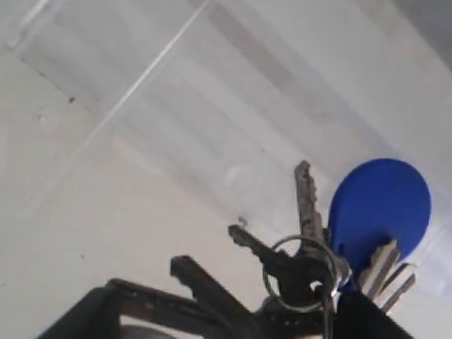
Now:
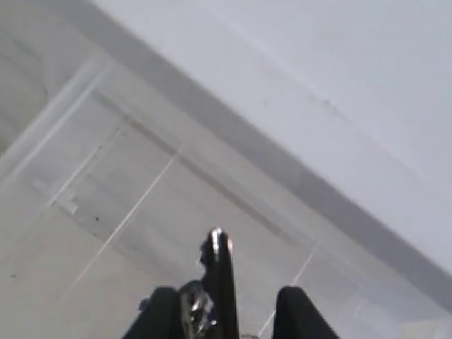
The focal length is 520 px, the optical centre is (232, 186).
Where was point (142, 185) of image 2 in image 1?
[108, 1]
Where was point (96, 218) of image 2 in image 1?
[43, 44]
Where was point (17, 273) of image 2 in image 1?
out of view
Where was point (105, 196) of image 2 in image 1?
[55, 12]
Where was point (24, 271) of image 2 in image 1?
out of view
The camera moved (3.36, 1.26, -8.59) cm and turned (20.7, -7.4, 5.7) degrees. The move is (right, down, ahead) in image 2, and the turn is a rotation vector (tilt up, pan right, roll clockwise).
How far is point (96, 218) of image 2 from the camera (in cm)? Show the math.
In image 1: (43, 44)
Lens distortion: small
Corrected for the turn = (43, 44) rotated by (-20.7, 7.4, -5.7) degrees = (117, 252)
Disparity in y = 252 − 218 = 34 px
Pixels from centre = 252 − 186 = 66 px
Depth = (focal length × move down − pixels from centre × move ahead) / disparity = (520 × 1.26 − 66 × (-8.59)) / 34 = (655.2 − (-566.94)) / 34 = 1222.14 / 34 = 35.9 cm
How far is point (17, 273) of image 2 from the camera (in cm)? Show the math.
In image 1: out of view, so can't triangulate
Depth by eye ≈ 32.8 cm
